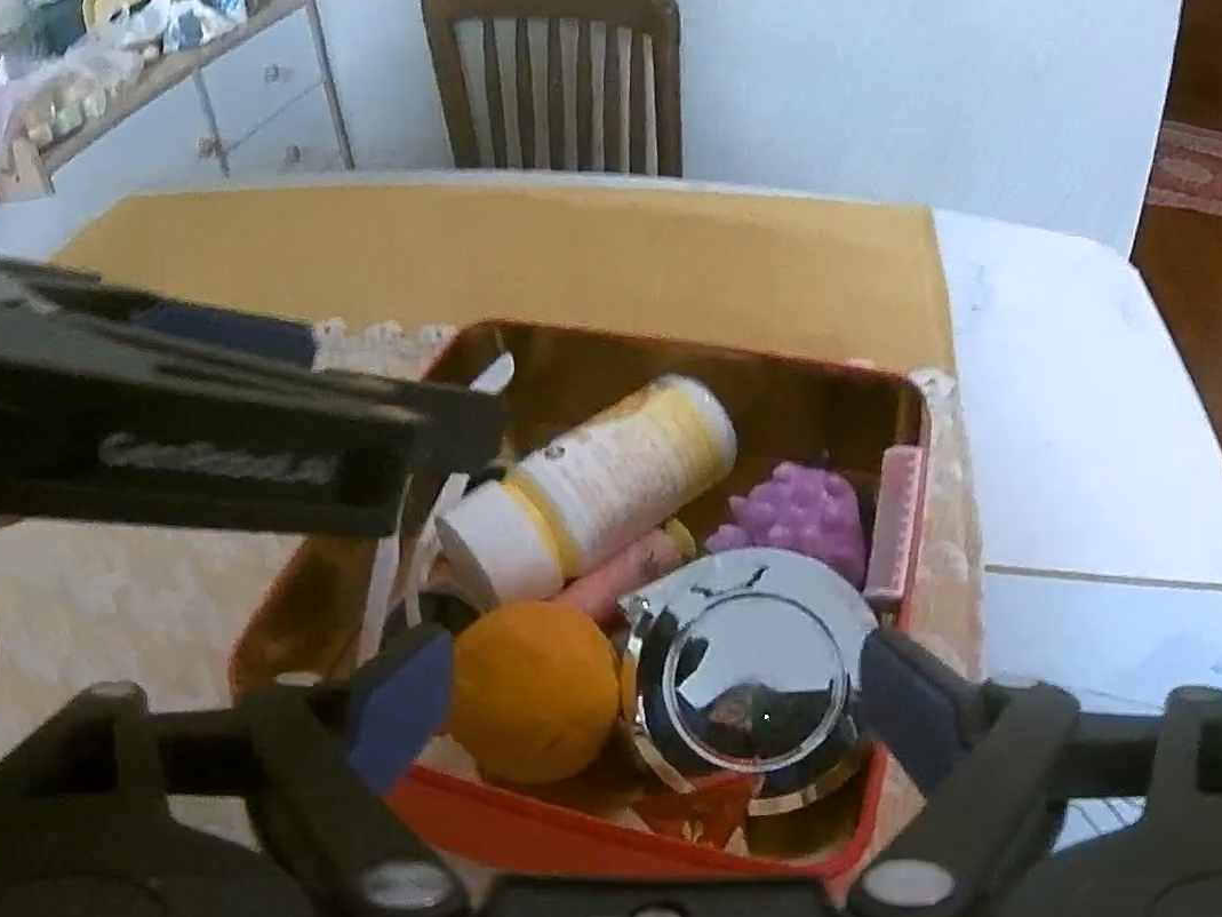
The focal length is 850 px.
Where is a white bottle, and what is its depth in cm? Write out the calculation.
Location: (612, 479)
Endpoints: (457, 580), (722, 408)
Apparent span = sqrt((722 - 457)**2 + (580 - 408)**2) = 316 px
Real span ~ 11.0 cm
Depth = focal length * real span / apparent span = 850 * 11.0 / 316 = 29.6 cm
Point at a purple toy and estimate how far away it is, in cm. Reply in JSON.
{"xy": [803, 510], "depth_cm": 26.5}
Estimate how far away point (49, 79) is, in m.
0.720
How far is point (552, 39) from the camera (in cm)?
109.7
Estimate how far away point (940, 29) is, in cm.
102.5
